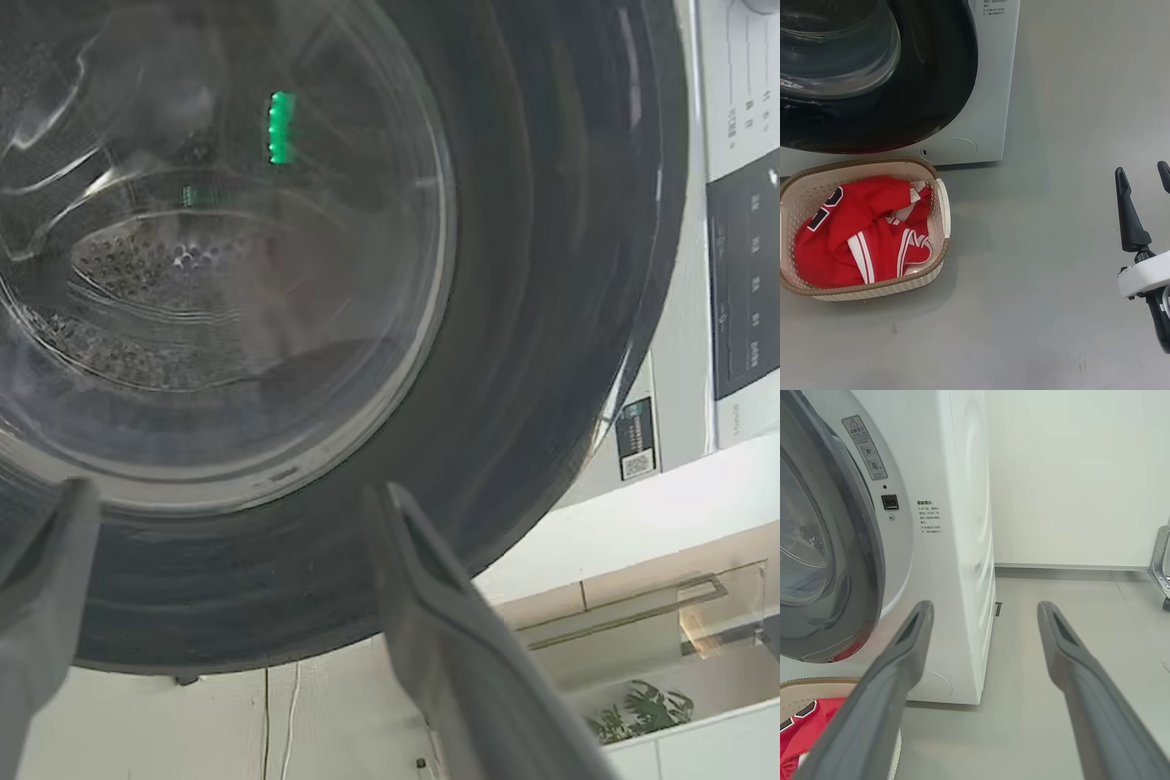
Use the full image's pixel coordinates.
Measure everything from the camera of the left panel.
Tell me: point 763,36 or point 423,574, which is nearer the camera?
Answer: I'd say point 423,574.
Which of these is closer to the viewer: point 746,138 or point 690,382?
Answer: Point 746,138 sits closer.
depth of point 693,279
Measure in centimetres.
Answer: Estimated at 40.0 centimeters.
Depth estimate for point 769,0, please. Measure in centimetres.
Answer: Around 32.2 centimeters.
